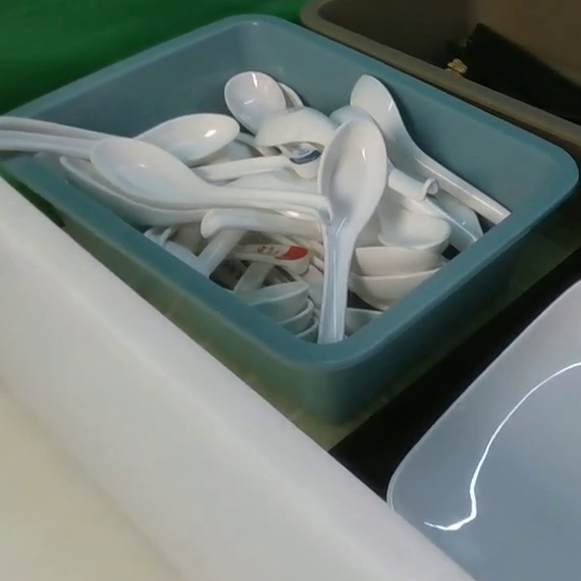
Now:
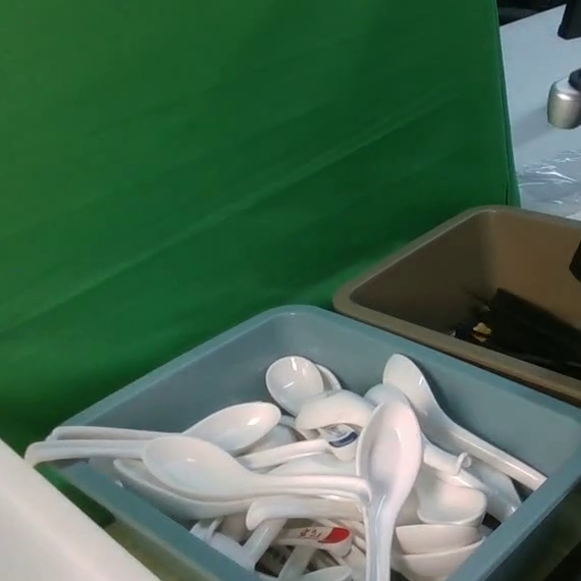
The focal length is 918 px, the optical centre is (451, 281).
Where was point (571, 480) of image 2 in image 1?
[535, 217]
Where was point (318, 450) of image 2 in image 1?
[278, 166]
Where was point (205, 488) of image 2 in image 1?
[158, 195]
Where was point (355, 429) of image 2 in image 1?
[317, 148]
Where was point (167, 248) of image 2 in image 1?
out of view
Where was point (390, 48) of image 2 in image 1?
out of view
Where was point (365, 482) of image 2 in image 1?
[326, 201]
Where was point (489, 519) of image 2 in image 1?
[450, 249]
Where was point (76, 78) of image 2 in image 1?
out of view
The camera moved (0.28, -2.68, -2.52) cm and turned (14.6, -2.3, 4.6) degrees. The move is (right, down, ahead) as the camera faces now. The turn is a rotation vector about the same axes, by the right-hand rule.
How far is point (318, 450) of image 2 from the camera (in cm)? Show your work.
In image 1: (278, 166)
Lens distortion: small
Corrected for the turn = (278, 166) rotated by (-14.6, 2.3, -4.6) degrees = (316, 414)
Disparity in y = 414 - 450 = -36 px
Pixels from centre = 414 - 281 = 133 px
Depth = (focal length * move down - pixels from centre * move ahead) / disparity = (918 * (-2.68) - 133 * (-2.52)) / (-36) = (-2460.24 - (-335.16)) / (-36) = -2125.08 / (-36) = 59.0 cm
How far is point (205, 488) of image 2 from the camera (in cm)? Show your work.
In image 1: (158, 195)
Lens distortion: small
Corrected for the turn = (158, 195) rotated by (-14.6, 2.3, -4.6) degrees = (199, 452)
Disparity in y = 452 - 488 = -36 px
Pixels from centre = 452 - 281 = 171 px
Depth = (focal length * move down - pixels from centre * move ahead) / disparity = (918 * (-2.68) - 171 * (-2.52)) / (-36) = (-2460.24 - (-430.92)) / (-36) = -2029.32 / (-36) = 56.4 cm
